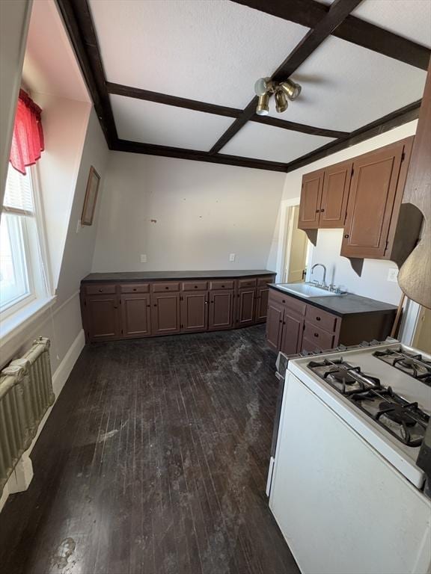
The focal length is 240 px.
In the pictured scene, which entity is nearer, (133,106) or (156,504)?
(156,504)

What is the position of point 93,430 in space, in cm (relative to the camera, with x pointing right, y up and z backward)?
(-91, -107, -182)

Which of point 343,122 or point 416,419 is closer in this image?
point 416,419

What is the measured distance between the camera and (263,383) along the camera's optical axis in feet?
8.07

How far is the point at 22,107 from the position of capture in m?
1.41

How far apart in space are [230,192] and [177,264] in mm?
1352

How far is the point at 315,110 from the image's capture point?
207 centimetres

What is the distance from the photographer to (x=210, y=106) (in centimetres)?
208

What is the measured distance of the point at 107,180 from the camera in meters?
3.12

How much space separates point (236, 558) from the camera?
113 cm

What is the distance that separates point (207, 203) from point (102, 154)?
4.90 ft

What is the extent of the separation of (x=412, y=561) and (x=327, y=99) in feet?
8.36

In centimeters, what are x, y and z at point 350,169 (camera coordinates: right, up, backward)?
(125, 109, -224)

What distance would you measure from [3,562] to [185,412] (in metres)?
1.19

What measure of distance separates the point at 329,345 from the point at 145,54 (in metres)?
2.52

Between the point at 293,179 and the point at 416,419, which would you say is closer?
the point at 416,419

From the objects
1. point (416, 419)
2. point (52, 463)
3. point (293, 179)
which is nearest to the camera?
point (416, 419)

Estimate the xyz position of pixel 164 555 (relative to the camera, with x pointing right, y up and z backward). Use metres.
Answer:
(-0.24, -1.26, -1.13)

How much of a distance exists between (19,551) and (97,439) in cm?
64

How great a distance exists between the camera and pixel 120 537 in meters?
1.19

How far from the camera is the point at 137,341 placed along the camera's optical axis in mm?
3283

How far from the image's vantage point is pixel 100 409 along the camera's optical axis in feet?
6.65

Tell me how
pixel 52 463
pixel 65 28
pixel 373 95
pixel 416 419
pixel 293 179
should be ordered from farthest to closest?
pixel 293 179 > pixel 373 95 > pixel 52 463 > pixel 65 28 > pixel 416 419
